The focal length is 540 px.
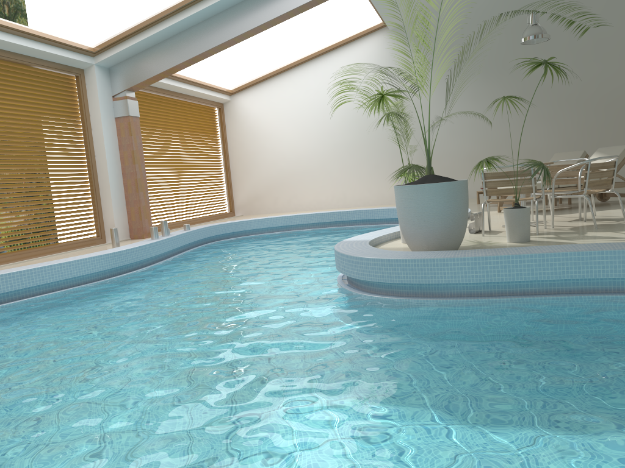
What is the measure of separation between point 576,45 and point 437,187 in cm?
933

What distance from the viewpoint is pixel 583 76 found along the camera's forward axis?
11.8m

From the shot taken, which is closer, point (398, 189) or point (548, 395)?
point (548, 395)

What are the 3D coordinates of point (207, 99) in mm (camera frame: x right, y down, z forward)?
(-2610, -3355, 13494)

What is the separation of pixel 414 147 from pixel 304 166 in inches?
116

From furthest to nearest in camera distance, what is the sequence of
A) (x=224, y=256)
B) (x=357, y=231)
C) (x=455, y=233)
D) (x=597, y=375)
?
(x=357, y=231), (x=224, y=256), (x=455, y=233), (x=597, y=375)

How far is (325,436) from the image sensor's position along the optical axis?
2160 millimetres

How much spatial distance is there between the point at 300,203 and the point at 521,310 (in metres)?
10.5

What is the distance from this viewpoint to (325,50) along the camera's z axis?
43.5 feet

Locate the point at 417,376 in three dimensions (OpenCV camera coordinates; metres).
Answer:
(0.52, 0.71, 2.71)

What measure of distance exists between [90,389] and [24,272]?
3.64 meters

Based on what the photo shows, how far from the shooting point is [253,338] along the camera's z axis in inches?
143

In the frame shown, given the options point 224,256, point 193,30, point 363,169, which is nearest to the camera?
point 224,256

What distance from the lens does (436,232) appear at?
468cm

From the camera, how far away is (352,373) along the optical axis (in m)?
2.83

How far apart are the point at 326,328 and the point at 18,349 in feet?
7.34

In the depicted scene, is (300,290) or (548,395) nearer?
(548,395)

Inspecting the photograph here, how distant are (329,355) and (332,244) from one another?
5.34 metres

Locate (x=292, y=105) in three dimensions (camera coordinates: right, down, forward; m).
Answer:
(-0.52, -3.29, 13.79)

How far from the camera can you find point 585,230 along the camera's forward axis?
553cm

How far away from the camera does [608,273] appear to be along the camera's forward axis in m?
3.87

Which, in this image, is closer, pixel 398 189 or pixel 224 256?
pixel 398 189

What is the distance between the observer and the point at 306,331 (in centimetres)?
370
